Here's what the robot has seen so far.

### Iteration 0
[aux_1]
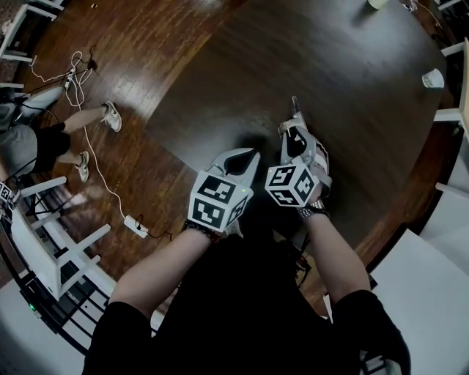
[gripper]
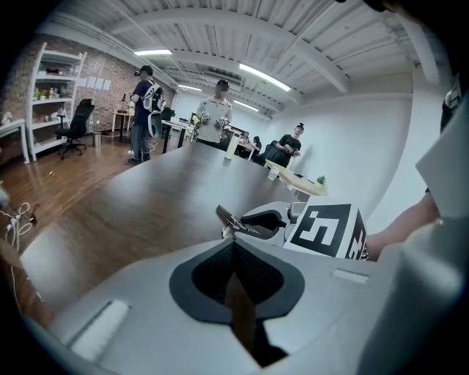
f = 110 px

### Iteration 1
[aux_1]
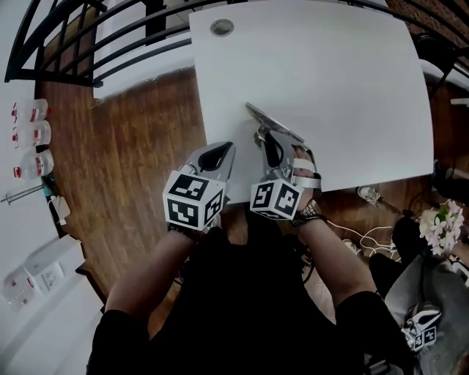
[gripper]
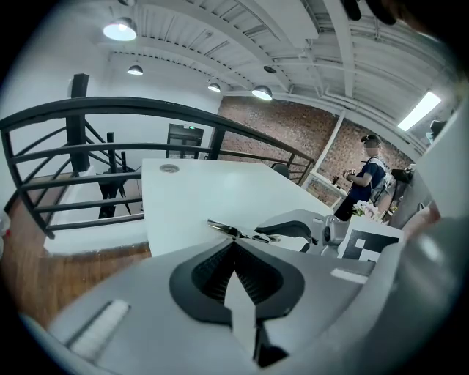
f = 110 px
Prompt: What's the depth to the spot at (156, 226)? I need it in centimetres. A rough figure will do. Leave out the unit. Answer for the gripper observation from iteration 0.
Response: 18

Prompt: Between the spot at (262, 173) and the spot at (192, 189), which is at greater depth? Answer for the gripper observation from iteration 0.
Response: spot at (262, 173)

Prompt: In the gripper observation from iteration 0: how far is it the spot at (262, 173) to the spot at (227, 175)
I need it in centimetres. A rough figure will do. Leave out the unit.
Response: 39

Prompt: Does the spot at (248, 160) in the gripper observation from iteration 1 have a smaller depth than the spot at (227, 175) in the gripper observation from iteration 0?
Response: no

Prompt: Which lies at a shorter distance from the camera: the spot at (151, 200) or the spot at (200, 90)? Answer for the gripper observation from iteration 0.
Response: spot at (151, 200)

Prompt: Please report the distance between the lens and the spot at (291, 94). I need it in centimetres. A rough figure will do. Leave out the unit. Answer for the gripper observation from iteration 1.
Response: 262

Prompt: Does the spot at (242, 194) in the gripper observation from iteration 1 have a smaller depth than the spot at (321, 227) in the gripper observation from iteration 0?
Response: no

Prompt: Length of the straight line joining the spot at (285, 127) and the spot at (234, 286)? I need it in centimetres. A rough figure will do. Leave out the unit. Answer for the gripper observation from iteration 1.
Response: 396

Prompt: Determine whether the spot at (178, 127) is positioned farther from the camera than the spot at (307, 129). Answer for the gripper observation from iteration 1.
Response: yes

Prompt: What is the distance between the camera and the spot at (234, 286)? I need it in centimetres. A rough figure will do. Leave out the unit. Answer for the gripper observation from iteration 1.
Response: 14

